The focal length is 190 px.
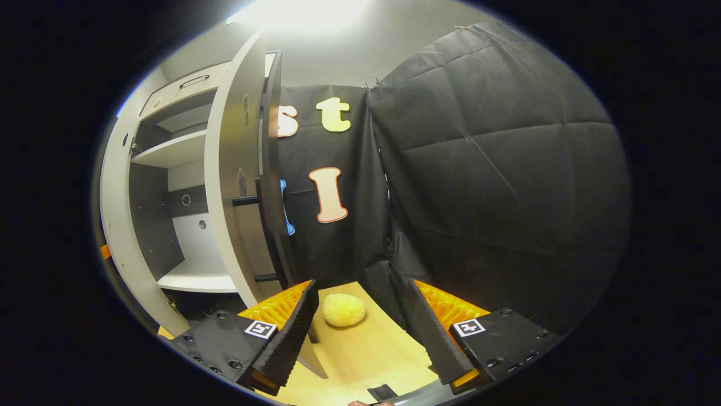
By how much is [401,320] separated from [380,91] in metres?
1.661

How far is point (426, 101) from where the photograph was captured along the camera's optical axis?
1.829 ft

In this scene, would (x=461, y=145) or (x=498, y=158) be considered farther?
(x=461, y=145)

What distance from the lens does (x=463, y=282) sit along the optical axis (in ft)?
1.935

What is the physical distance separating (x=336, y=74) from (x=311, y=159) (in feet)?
2.388

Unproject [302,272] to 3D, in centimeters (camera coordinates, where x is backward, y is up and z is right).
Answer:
(-86.9, -39.3, -31.7)

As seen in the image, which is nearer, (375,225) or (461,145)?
(461,145)

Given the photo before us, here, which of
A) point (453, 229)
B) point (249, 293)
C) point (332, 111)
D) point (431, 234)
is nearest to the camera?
point (249, 293)

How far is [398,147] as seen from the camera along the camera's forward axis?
2.620 feet

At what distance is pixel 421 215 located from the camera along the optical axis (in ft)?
2.609

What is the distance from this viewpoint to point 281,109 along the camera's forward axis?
0.759 m

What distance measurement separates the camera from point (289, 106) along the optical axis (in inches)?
30.72

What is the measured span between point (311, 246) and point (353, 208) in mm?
324

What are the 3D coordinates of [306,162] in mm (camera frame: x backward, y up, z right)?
(-856, 255, -277)

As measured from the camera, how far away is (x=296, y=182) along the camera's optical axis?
0.840 meters

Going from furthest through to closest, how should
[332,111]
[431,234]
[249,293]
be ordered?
[332,111] → [431,234] → [249,293]

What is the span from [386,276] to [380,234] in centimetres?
30.5

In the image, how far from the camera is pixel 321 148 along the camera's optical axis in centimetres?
88.3

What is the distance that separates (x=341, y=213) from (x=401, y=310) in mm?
827

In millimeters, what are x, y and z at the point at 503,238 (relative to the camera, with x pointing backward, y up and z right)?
(-411, -106, 420)

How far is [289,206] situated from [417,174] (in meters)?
0.611

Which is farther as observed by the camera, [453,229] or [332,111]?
[332,111]

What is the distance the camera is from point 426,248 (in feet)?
2.631
